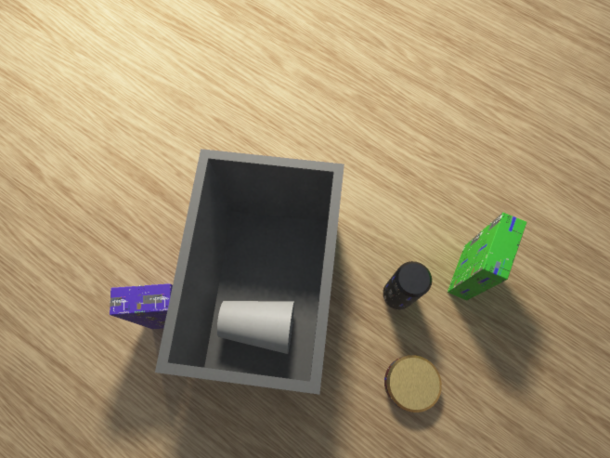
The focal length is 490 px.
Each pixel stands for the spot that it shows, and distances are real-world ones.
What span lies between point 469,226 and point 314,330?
331mm

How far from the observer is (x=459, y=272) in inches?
31.53

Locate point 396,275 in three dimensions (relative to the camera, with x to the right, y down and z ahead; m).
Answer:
(0.133, 0.067, 0.706)

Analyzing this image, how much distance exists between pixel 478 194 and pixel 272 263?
392mm

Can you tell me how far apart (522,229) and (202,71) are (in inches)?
26.03

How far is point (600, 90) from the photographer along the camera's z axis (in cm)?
94.6

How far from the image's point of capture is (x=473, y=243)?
790 millimetres

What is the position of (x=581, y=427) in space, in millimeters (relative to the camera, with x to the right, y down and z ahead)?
(433, 311, 765)

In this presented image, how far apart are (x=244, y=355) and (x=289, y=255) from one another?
18.3 cm

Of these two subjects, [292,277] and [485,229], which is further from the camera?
[292,277]

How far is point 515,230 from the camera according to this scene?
0.676 m

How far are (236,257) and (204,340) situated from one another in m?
0.154

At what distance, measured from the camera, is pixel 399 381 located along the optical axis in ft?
2.475

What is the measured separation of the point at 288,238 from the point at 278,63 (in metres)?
0.365

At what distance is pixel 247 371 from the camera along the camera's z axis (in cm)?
79.1

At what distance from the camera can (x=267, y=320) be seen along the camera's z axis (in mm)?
738

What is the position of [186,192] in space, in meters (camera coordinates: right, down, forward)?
(-0.218, -0.067, 0.889)

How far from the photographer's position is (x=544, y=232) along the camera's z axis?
86.1 cm

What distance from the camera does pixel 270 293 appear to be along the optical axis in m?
0.829
